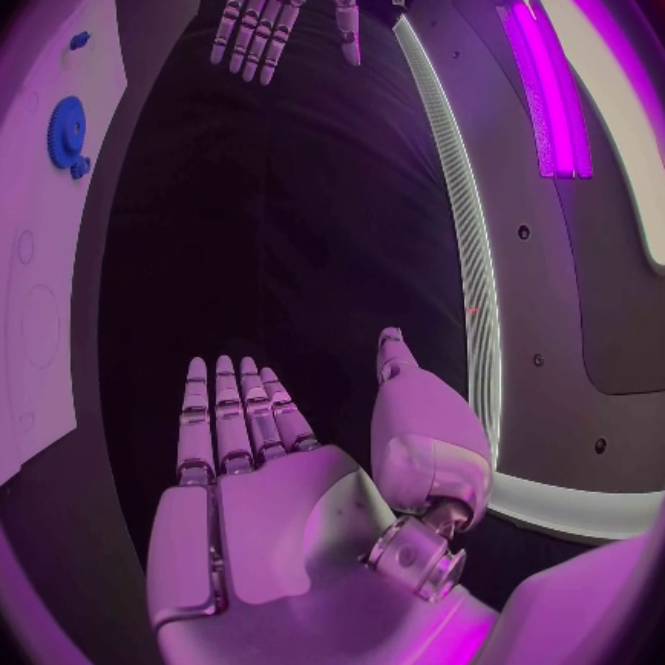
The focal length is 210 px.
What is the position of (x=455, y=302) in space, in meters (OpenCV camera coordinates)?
(0.874, -0.166, 1.314)

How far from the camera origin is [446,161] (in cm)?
147.7

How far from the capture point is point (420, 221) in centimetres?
117.6

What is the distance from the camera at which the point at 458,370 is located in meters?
1.28

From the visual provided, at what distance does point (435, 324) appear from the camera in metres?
1.16

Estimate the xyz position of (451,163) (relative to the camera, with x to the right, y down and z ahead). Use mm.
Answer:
(1091, -1216, 1457)

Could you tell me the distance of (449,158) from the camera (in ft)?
4.80

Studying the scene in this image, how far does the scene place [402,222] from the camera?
3.510 ft

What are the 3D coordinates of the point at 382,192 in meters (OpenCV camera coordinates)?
(0.276, -0.608, 1.008)

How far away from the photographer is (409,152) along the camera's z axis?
1231mm

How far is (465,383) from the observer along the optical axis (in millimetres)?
1318

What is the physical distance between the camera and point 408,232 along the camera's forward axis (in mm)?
1093
